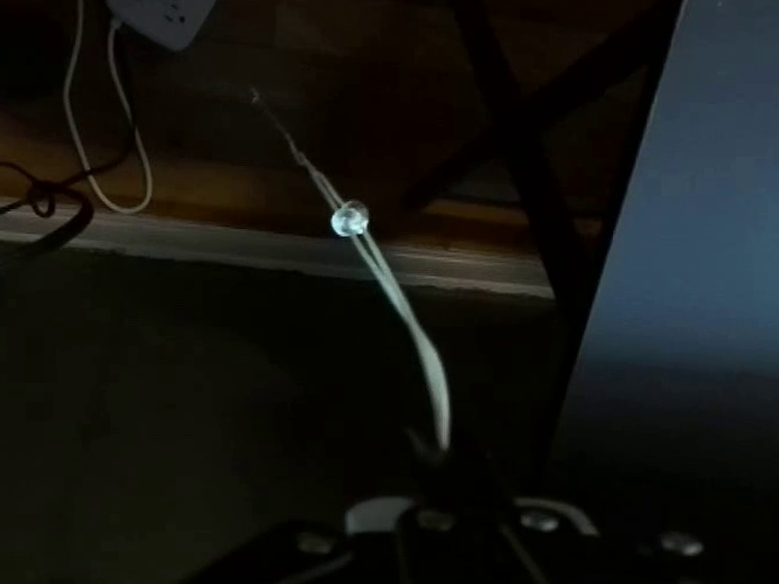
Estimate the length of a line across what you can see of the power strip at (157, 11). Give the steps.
Physical span ~ 9.8 cm
Edge pixels: (112, 11), (208, 11)
Span in pixels = 208 - 112 = 96 px
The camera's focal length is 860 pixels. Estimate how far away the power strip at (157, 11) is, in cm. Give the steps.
Distance = focal length * physical span / span in pixels = 860 * 9.8 / 96 = 87.8 cm
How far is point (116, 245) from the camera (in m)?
0.88
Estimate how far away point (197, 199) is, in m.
0.99
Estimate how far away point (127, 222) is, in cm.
94.8
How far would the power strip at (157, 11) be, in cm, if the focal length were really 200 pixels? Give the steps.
Distance = focal length * physical span / span in pixels = 200 * 9.8 / 96 = 20.4 cm
